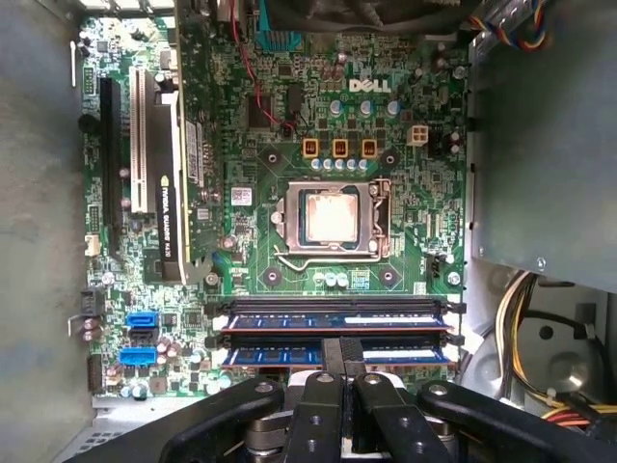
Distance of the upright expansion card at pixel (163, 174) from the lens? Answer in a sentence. The z-distance from the camera to the upright expansion card at pixel (163, 174) is 17.3 centimeters.
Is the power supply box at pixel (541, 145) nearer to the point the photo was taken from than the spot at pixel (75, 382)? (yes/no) Yes
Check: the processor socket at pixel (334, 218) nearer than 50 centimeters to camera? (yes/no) Yes
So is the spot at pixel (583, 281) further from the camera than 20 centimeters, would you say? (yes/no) No
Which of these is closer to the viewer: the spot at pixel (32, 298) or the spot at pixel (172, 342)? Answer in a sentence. Of the spot at pixel (32, 298) and the spot at pixel (172, 342), nearest the camera position is the spot at pixel (32, 298).
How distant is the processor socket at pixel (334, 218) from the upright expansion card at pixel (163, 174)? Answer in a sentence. The distance from the upright expansion card at pixel (163, 174) to the processor socket at pixel (334, 218) is 10.8 centimeters.
